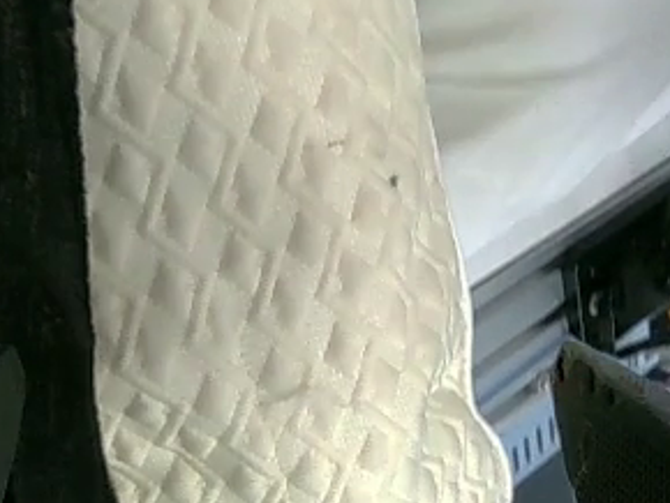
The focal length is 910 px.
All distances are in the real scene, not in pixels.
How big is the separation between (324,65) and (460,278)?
7.4 centimetres

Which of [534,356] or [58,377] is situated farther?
[534,356]

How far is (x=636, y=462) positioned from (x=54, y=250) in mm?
102

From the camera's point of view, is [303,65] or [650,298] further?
[650,298]

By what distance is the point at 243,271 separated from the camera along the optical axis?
190 mm

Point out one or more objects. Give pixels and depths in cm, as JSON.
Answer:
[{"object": "quilted pillow", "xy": [259, 275], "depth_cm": 19.2}]

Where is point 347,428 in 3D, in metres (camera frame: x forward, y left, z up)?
(0.210, -0.003, -0.041)

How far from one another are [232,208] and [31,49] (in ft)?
0.176

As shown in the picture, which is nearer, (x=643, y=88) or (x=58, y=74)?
(x=58, y=74)

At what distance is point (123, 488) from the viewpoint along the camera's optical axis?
200 mm

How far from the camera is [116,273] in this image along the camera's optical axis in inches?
7.11

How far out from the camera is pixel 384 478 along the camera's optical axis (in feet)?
0.723

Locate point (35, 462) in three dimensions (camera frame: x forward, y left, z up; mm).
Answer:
(167, 57, -40)

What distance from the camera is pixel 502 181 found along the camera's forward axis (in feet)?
0.974

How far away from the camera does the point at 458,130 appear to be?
0.276m

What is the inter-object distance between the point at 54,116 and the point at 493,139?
16.1 cm

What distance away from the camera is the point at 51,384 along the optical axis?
0.539 feet

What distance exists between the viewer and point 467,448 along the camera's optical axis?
25.0 centimetres
